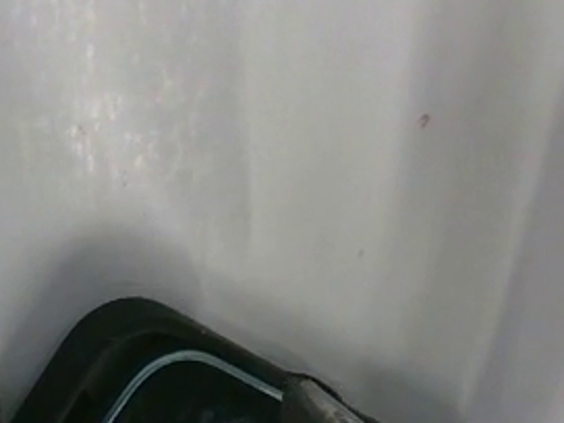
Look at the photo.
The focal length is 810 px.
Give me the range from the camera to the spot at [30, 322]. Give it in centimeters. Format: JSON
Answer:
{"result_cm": 14.0}
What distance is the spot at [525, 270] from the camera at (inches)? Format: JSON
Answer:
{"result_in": 8.3}
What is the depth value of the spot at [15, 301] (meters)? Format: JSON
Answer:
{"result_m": 0.137}
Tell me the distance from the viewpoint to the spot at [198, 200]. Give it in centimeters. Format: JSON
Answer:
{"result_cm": 15.1}
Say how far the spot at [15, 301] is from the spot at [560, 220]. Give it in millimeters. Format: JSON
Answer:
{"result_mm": 136}
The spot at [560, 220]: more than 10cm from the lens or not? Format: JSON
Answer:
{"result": true}
